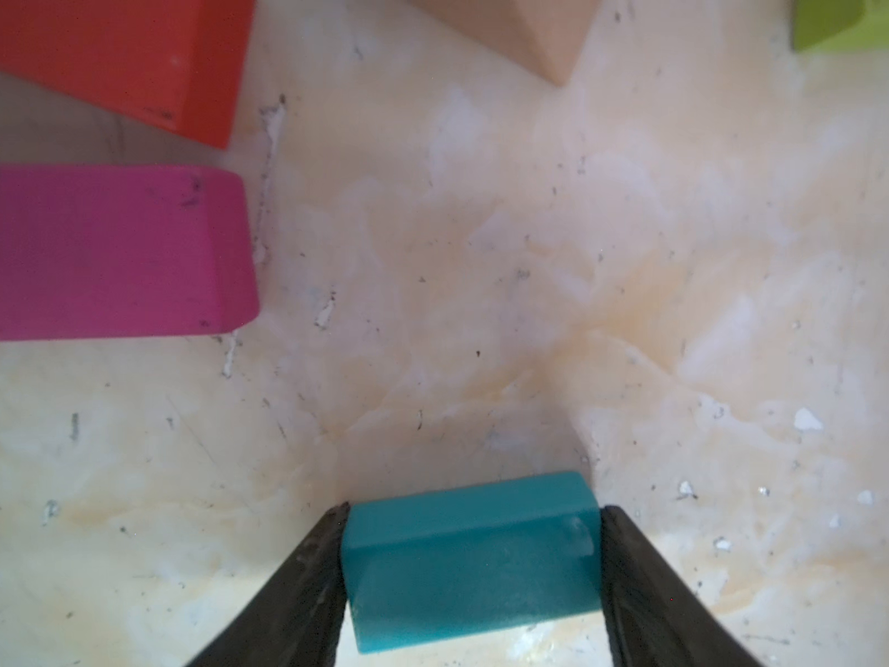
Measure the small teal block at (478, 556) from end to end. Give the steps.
Real size ≈ 6.0 cm
Opposite edges: (345, 581), (599, 535)
Size in pixels = √((599 − 345)² + (581 − 535)²) = 258 px
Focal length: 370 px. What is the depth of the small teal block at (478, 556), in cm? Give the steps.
Depth = focal length × real size / size in pixels = 370 × 6.0 / 258 = 8.6 cm
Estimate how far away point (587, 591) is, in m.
0.089
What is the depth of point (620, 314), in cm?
9.3
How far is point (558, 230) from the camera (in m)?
0.087
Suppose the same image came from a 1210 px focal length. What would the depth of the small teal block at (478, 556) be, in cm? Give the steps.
Depth = focal length × real size / size in pixels = 1210 × 6.0 / 258 = 28.1 cm
